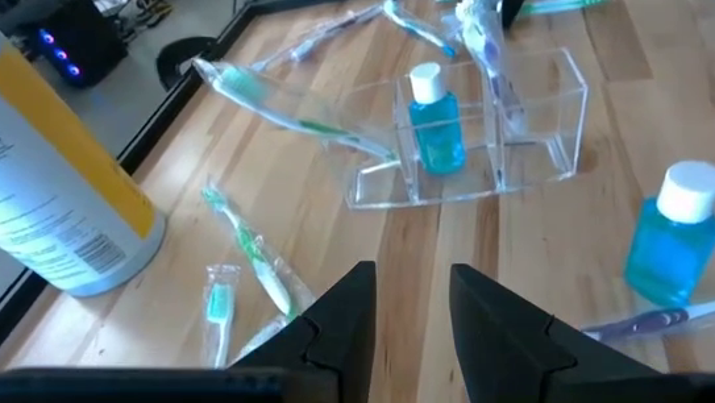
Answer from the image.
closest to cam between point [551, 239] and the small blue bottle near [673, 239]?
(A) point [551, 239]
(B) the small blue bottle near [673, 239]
(B) the small blue bottle near [673, 239]
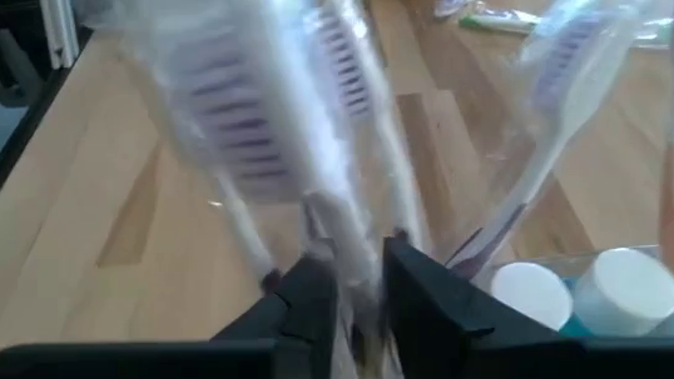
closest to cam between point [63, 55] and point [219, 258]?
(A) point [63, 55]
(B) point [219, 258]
(B) point [219, 258]
